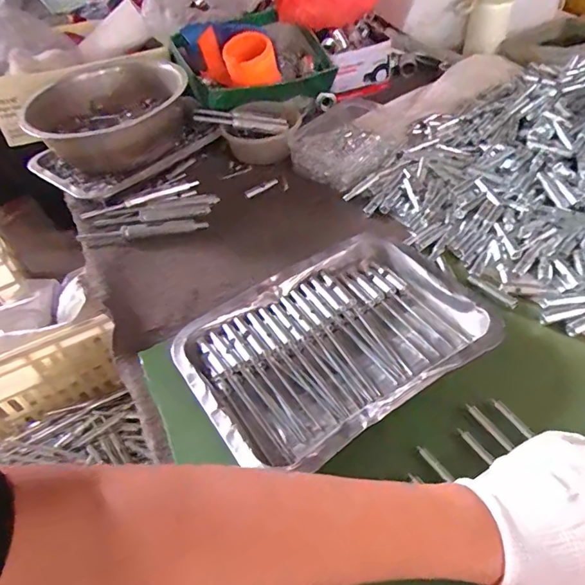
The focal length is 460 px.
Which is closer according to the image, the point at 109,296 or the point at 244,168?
the point at 109,296

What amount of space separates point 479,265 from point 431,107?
1.174 feet

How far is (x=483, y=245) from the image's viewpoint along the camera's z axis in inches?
19.41

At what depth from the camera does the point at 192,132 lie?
2.207ft

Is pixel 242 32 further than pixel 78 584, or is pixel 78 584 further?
pixel 242 32

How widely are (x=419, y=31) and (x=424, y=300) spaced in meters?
0.550

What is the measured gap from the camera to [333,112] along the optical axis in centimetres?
66.6

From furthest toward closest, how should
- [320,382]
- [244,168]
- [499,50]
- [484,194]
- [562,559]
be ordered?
[499,50]
[244,168]
[484,194]
[320,382]
[562,559]

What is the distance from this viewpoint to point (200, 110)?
669mm

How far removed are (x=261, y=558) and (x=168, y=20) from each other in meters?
0.761

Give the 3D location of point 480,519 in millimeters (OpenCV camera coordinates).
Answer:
(102, 123, 250)

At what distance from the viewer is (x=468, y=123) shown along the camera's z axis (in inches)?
25.33

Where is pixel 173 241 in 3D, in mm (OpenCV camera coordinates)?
(-146, -63, 567)

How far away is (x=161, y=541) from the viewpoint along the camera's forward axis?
251 mm

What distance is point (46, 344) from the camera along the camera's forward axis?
0.824m

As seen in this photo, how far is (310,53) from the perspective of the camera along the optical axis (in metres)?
0.753

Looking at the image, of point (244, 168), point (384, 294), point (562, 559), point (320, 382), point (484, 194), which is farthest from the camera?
point (244, 168)

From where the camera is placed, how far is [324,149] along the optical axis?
0.653 m

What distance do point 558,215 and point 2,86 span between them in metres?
0.786

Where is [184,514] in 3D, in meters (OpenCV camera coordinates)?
(-0.061, 0.126, 0.262)

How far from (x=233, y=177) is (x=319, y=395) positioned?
0.384 meters

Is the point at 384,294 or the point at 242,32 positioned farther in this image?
the point at 242,32

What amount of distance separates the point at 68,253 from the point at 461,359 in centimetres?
134.0
